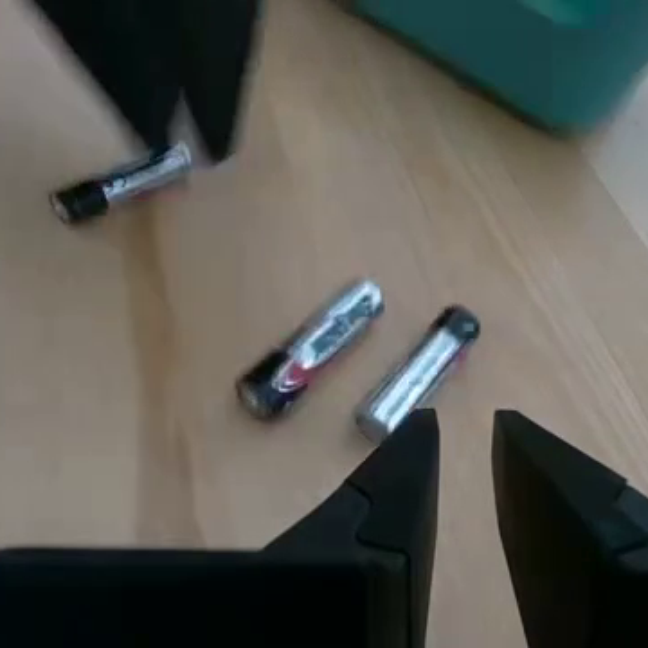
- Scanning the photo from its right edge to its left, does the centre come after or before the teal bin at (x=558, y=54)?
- after
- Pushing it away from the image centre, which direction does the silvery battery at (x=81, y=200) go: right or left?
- left
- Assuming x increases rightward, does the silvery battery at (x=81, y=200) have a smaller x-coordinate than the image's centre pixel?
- yes
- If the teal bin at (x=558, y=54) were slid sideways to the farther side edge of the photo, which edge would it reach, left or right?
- left
